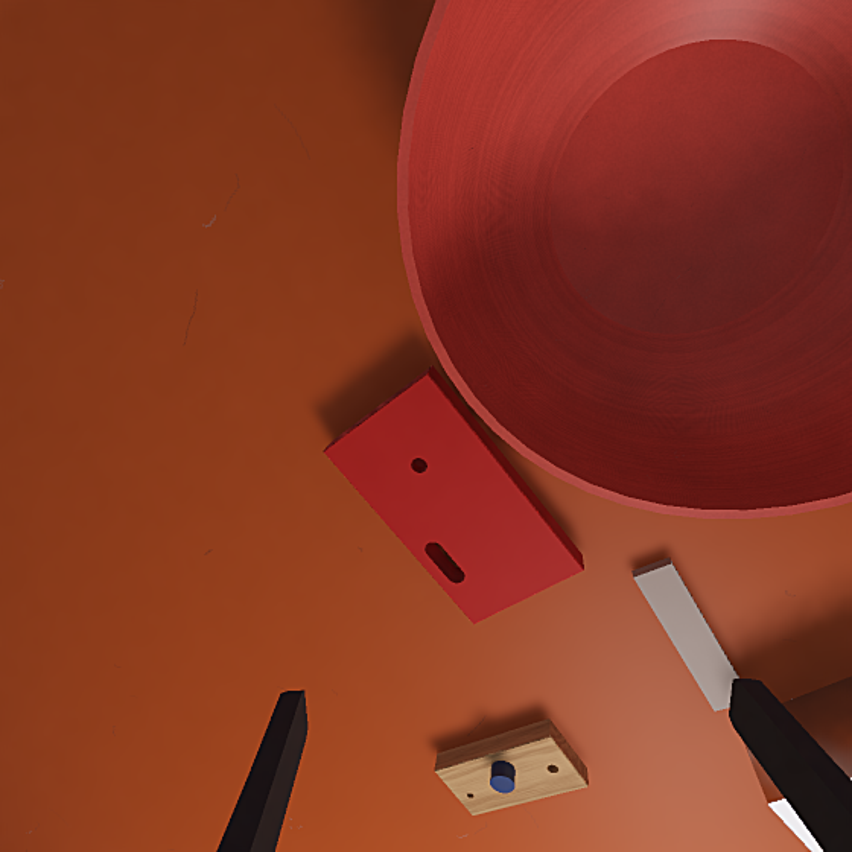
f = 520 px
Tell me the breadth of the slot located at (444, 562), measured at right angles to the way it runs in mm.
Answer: ~9 millimeters
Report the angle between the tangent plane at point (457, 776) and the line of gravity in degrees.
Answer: ~90°
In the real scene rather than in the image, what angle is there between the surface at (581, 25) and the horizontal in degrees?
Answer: ~43°
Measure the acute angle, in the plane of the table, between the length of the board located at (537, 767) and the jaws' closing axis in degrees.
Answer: ~33°
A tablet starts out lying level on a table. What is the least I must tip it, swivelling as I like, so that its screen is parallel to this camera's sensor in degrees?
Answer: ~24°
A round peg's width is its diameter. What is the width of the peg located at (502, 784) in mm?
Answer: ~13 millimeters
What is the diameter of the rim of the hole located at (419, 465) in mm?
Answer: ~7 millimeters
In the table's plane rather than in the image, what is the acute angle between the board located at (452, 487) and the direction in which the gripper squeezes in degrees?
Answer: ~53°
